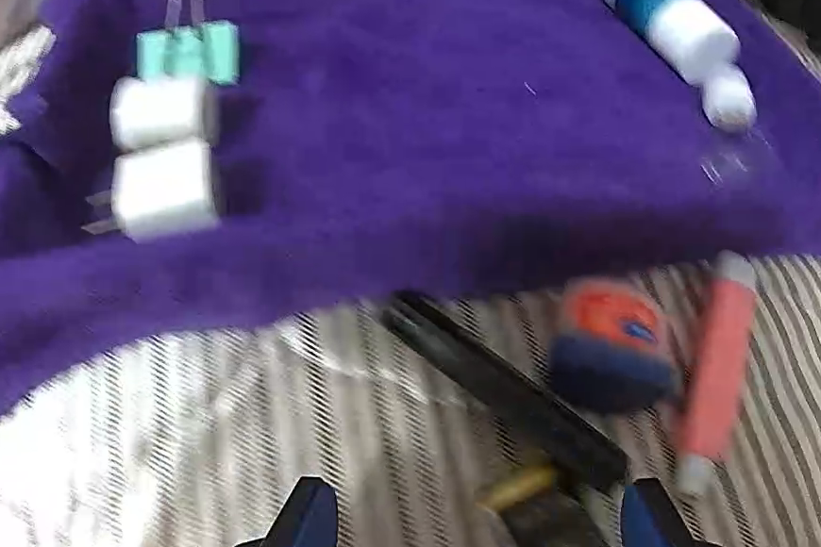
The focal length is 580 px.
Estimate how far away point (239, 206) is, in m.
0.175
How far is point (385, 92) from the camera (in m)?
0.210
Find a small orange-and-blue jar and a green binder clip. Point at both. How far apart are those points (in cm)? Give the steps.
Small orange-and-blue jar: pixel (615, 348), depth ≈ 15.3 cm
Green binder clip: pixel (187, 51), depth ≈ 19.0 cm
Difference across the image ≈ 19.4 cm
Depth difference = 19.0 − 15.3 = 3.7 cm
Straight-line distance = √(difference across the image² + depth difference²) = √(19.4² + 3.7²) = 19.7 cm
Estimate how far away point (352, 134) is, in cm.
19.7
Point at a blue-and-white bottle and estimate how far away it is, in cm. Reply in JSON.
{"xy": [666, 15], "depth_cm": 22.9}
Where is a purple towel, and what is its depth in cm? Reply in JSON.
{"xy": [441, 138], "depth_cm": 20.2}
